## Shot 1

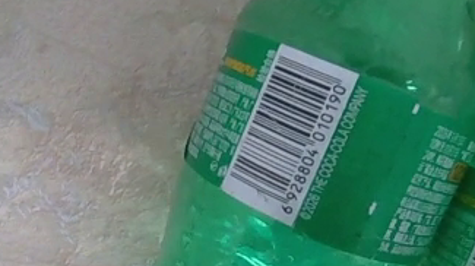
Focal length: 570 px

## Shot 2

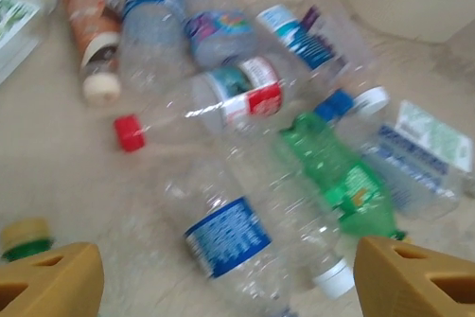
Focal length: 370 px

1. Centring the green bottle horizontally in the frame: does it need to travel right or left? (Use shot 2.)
Right.
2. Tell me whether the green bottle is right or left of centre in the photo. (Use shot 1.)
Right.
